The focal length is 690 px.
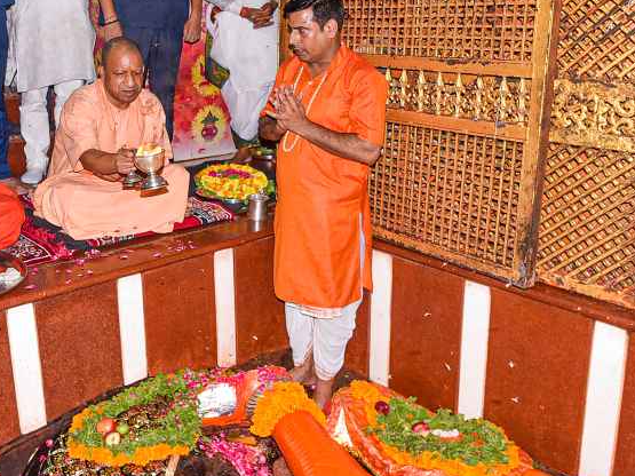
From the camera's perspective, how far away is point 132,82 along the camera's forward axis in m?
4.01

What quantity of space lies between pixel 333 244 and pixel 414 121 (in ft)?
2.67

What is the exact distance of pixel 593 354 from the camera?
3.20m

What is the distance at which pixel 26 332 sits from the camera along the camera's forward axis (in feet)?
10.5

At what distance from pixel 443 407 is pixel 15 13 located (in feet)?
13.7

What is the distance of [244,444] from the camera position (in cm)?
347

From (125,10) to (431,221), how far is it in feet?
10.2

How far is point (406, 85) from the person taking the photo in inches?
144

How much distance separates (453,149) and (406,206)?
1.50 feet

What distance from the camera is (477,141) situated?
342 centimetres

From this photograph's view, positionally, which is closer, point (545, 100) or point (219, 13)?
point (545, 100)

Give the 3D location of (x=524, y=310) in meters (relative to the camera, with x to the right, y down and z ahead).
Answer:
(1.00, 0.35, 3.40)

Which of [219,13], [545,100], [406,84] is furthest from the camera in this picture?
[219,13]

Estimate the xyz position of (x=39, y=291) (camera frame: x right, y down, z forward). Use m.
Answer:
(-1.28, 0.25, 3.16)

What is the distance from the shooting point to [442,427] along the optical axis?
3.47 meters

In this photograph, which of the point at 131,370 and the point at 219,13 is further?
the point at 219,13

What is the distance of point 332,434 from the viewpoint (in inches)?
142

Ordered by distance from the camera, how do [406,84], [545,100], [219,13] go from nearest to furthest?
[545,100]
[406,84]
[219,13]

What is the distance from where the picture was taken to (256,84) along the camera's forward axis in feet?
21.5

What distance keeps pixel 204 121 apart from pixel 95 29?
1.37 metres

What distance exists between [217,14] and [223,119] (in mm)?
1079

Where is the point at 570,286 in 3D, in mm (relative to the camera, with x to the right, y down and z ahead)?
(1177, 224, 3286)

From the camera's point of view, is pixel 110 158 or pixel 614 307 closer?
pixel 614 307
